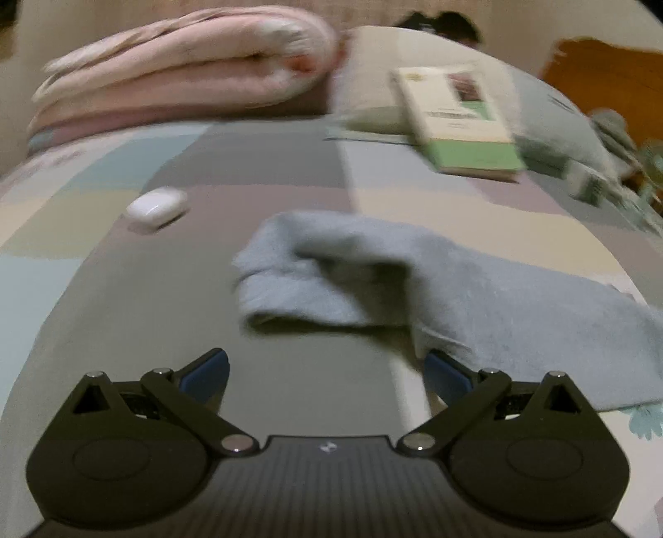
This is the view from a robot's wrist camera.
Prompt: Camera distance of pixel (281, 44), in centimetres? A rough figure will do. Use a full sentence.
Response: Pixel (281, 44) has a depth from the camera of 45 cm.

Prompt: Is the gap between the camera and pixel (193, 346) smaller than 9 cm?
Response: No.

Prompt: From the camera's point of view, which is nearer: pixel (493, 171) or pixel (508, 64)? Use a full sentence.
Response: Between pixel (493, 171) and pixel (508, 64), the one more in the foreground is pixel (493, 171).

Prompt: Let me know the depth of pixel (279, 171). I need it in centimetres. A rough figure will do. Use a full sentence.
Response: The camera depth at pixel (279, 171) is 34 cm.

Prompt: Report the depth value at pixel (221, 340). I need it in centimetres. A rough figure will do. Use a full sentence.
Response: The camera's distance to pixel (221, 340) comes out to 16 cm.

